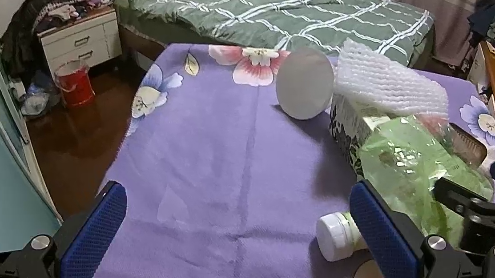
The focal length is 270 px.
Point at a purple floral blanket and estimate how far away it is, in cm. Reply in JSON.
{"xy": [213, 276], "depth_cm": 18.9}
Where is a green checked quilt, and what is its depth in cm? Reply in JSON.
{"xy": [240, 4], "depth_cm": 141.0}
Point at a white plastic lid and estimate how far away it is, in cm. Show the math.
Position in the image: (304, 78)
Edges: (302, 119), (307, 47)
Size in pixels = sqrt((307 - 302)^2 + (119 - 47)^2) = 72 px
Actual size ≈ 9.4 cm
Distance from the camera = focal length * actual size / size in pixels = 270 * 9.4 / 72 = 35.2 cm
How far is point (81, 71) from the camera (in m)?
1.526
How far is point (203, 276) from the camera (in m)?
0.188
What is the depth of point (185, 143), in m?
0.317
